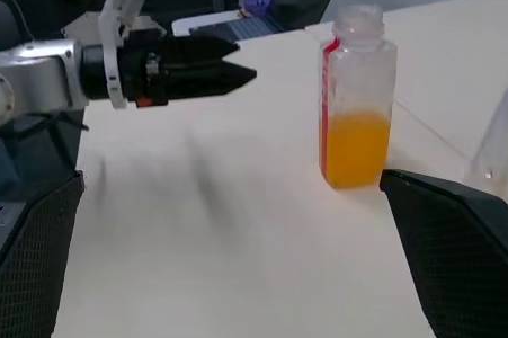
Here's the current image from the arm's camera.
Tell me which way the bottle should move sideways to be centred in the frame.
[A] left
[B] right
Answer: [A]
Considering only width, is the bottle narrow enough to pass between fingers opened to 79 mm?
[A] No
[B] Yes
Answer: [B]
